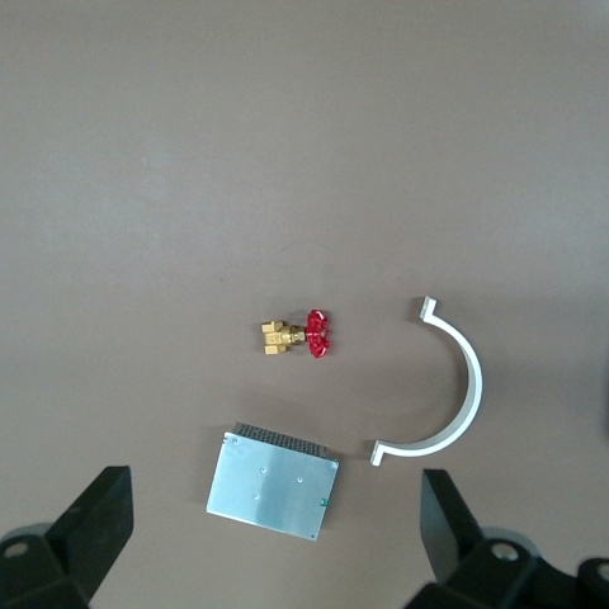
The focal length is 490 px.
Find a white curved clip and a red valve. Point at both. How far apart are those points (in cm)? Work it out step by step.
White curved clip: at (459, 424), depth ≈ 54.7 cm
Red valve: at (319, 330), depth ≈ 52.2 cm
Difference across the image ≈ 19.0 cm
Depth difference = 54.7 − 52.2 = 2.5 cm
Straight-line distance = √(difference across the image² + depth difference²) = √(19.0² + 2.5²) = 19.2 cm
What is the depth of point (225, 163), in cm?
54.3
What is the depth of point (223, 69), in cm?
53.1
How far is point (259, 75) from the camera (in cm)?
53.1
